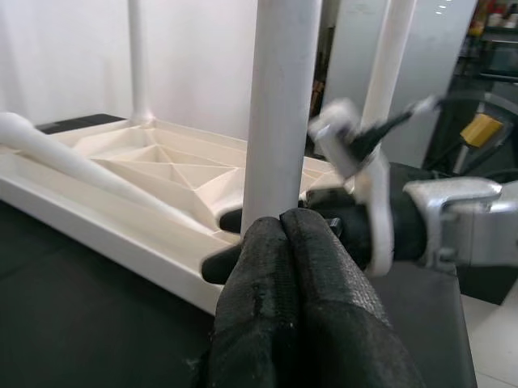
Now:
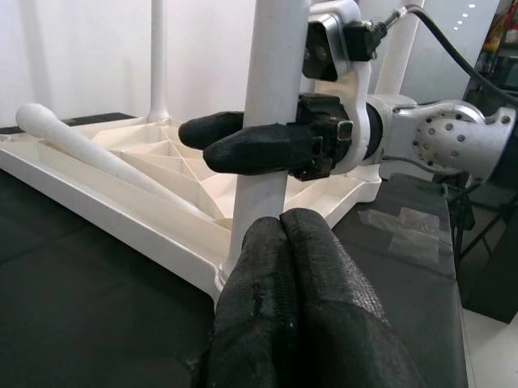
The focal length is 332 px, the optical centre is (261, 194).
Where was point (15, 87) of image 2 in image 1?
out of view
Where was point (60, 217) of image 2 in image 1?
[43, 233]
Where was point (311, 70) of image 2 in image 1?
moved
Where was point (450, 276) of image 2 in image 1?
[450, 273]
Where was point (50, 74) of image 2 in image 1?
[24, 78]
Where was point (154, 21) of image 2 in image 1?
[131, 18]
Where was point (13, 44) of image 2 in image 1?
out of view
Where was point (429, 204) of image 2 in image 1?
hidden
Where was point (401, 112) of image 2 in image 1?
moved
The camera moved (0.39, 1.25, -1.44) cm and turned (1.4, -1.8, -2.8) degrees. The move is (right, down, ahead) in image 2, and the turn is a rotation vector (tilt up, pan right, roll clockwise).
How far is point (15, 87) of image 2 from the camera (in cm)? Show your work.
Same point in image 1: out of view, so can't triangulate
Depth ≈ 59.2 cm
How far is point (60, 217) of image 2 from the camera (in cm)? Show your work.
Same point in image 1: (43, 233)
Lens distortion: small
With the camera's turn undone = (43, 233) rotated by (-1.4, 1.8, 2.8) degrees = (55, 230)
Shift in y = 230 - 217 = 13 px
Pixels from centre = 230 - 194 = 36 px
Depth = (focal length × move down - pixels from centre × move ahead) / shift = (332 × 1.25 - 36 × (-1.44)) / 13 = (415 - (-51.84)) / 13 = 466.84 / 13 = 35.9 cm
